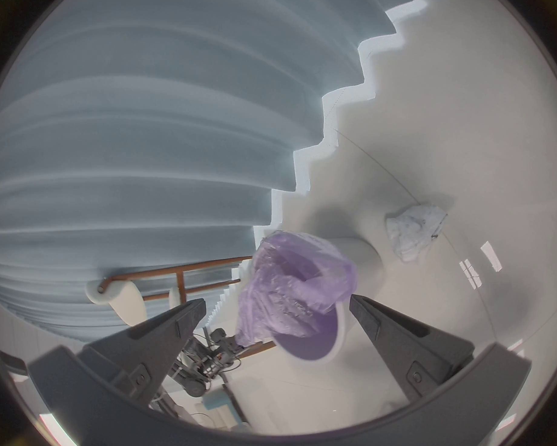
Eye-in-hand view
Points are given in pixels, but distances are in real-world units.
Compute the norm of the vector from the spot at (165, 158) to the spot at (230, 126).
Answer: Approximately 17.1 cm
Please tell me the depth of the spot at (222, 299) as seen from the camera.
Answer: Approximately 131.7 cm
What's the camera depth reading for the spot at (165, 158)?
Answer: Approximately 28.4 cm
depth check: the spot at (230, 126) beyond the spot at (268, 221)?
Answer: Nope
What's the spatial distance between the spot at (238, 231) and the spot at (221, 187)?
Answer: Approximately 25.2 cm
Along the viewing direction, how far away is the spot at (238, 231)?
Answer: Approximately 70.8 cm
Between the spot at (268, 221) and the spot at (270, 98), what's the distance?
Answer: Approximately 43.9 cm
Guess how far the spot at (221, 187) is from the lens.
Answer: Approximately 50.9 cm
